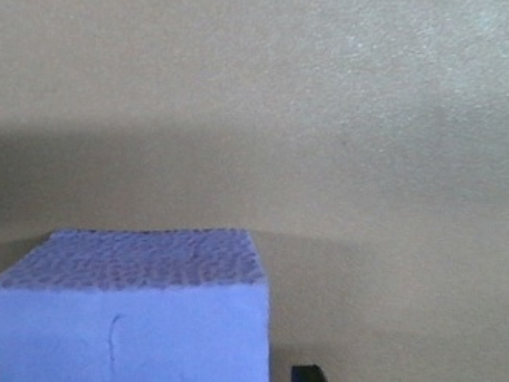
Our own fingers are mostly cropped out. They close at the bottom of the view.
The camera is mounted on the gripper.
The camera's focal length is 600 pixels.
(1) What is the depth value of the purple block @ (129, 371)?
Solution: approximately 4.8 in
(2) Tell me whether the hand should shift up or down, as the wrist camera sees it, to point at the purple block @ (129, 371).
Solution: up
